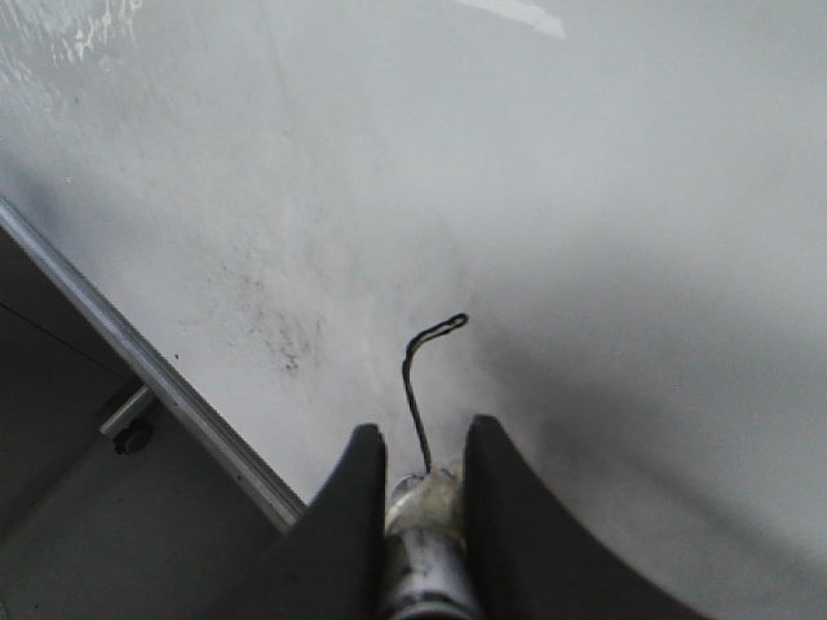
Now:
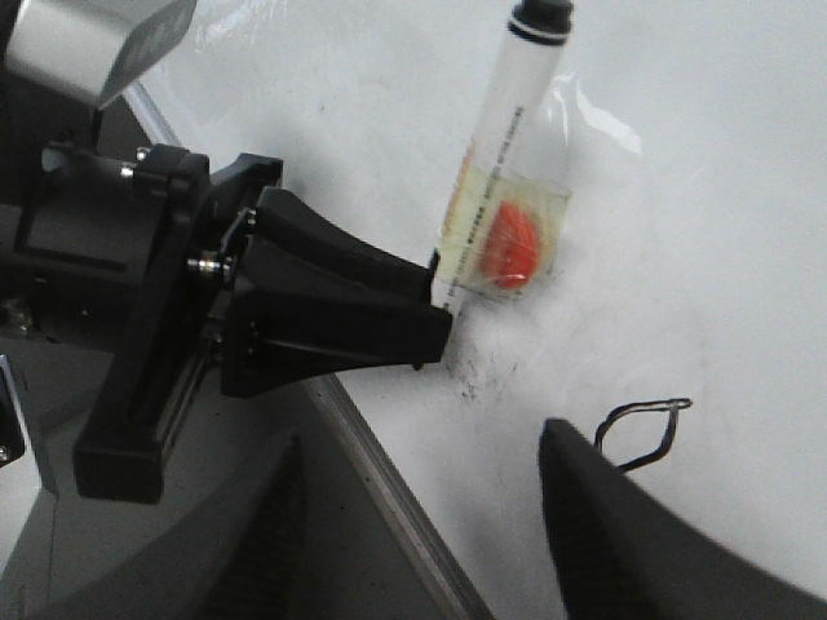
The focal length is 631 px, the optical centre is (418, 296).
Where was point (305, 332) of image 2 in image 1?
moved
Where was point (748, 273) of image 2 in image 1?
[476, 158]
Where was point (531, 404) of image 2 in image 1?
[343, 359]
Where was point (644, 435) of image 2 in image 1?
[439, 363]
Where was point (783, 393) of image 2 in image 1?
[545, 279]
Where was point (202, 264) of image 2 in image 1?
moved
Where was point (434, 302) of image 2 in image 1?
moved
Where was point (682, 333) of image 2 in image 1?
[442, 244]
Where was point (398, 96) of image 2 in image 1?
[132, 63]
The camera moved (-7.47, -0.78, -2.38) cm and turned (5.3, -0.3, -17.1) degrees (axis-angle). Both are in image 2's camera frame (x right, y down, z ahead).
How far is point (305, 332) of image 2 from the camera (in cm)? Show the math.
Match in image 1: it moved, so can't triangulate
Depth by eye ~ 20.8 cm
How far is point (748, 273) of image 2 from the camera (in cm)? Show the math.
Match in image 1: (476, 158)
Lens distortion: small
Corrected for the turn = (476, 158) rotated by (-5.3, 0.3, 17.1) degrees = (507, 240)
Disparity in x = 507 - 748 = -241 px
Pixels from centre = 507 - 418 = 89 px
Depth = (focal length * move right - pixels from centre * move ahead) / disparity = (631 * (-7.47) - 89 * (-2.38)) / (-241) = (-4713.57 - (-211.82)) / (-241) = -4501.75 / (-241) = 18.7 cm
